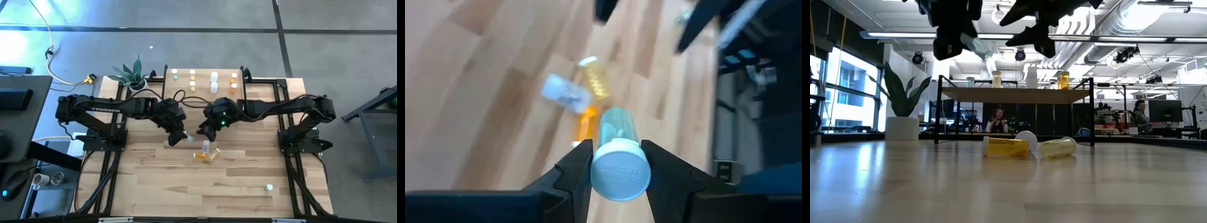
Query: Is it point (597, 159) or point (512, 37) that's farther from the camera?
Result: Point (512, 37)
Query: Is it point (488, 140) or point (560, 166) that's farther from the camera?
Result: Point (488, 140)
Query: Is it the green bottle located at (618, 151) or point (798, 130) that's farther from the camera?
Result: Point (798, 130)
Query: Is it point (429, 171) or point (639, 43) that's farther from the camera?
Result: Point (639, 43)
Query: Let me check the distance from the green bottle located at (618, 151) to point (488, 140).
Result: 21.3 centimeters
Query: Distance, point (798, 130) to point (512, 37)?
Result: 241.2 centimeters
